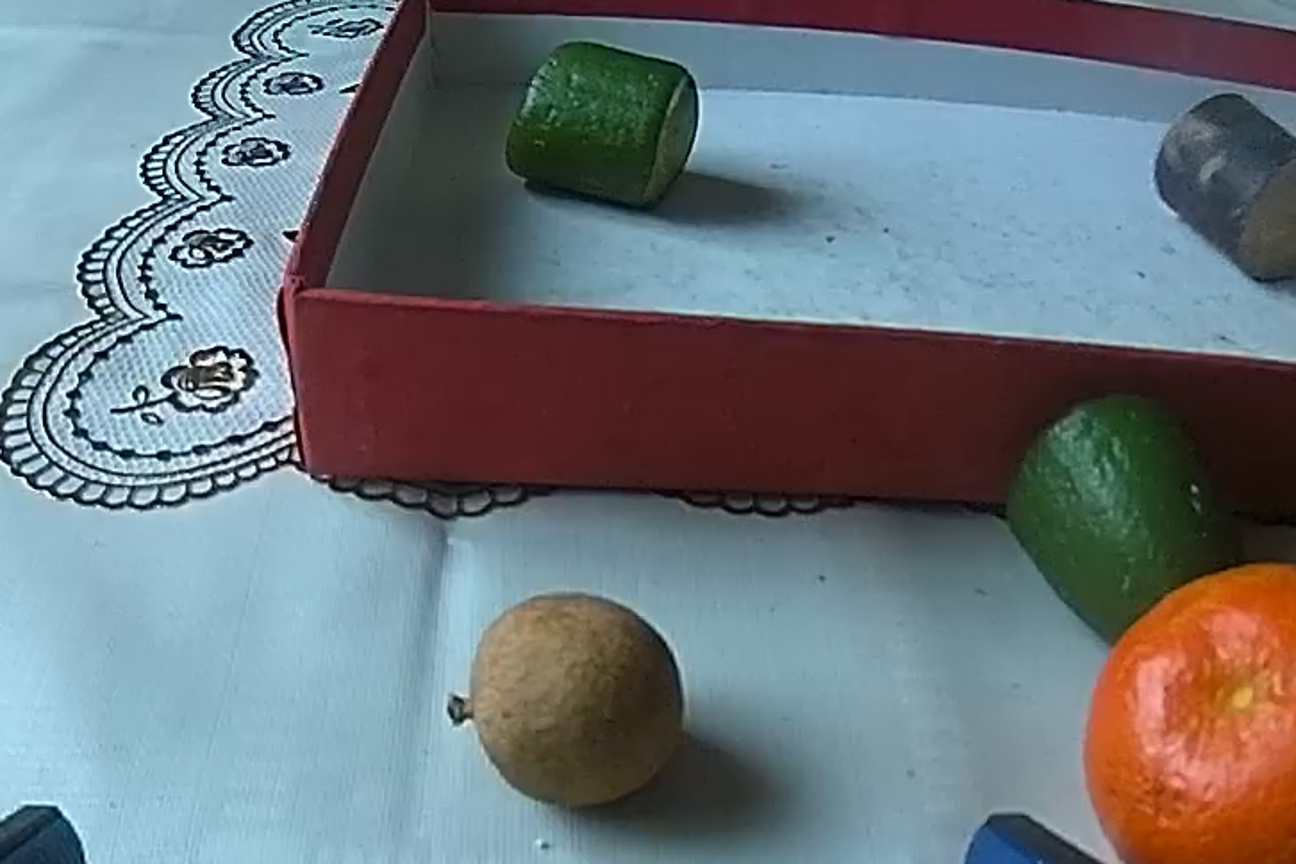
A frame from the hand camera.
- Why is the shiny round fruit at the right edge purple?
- It isn't purple; it's orange.
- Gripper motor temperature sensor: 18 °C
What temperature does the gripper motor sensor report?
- The gripper motor sensor reports 18 °C.
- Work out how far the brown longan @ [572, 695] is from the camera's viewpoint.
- ~151 millimeters
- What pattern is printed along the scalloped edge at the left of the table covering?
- It has dark outlined flowers with lacy, looping borders.
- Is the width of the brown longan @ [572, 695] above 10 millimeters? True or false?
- true
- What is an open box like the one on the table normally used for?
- Holding or storing things.
